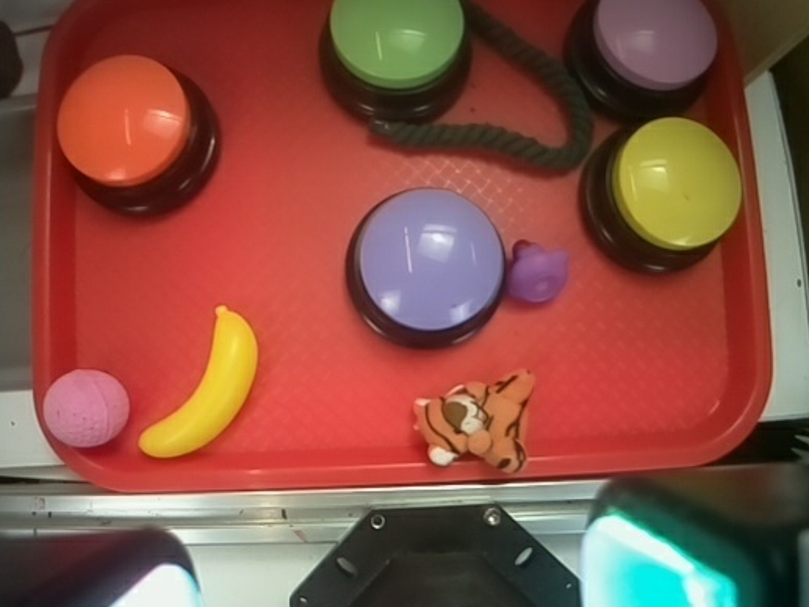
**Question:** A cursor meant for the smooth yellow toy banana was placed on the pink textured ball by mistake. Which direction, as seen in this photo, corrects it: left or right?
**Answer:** right

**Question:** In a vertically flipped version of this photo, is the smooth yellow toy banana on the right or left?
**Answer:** left

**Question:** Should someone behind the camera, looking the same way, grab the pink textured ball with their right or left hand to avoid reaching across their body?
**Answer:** left

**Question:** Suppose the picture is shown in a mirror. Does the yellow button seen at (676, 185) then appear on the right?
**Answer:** no

